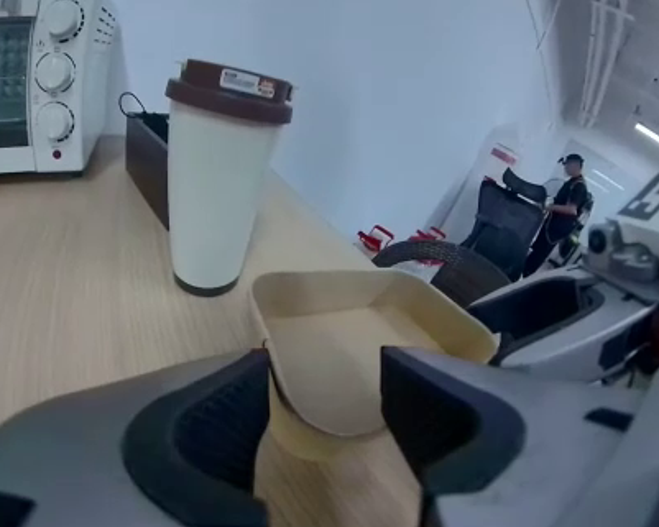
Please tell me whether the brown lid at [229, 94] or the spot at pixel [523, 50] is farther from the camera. the spot at pixel [523, 50]
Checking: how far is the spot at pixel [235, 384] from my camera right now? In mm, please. roughly 73 mm
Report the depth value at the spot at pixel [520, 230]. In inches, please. roughly 58.0 in
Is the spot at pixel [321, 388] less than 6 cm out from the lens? no
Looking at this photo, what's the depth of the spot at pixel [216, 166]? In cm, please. roughly 14.2 cm
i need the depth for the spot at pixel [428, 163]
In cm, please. roughly 119.6 cm
